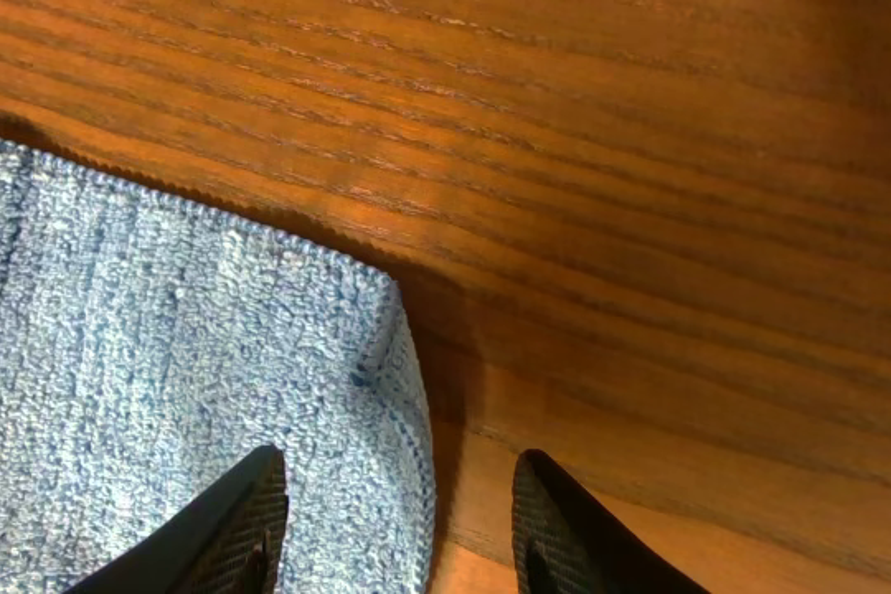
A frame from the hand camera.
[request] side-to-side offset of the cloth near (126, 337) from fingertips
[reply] Estimate: 0.063 m left.
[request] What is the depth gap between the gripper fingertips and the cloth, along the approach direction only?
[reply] Around 0.037 m forward.
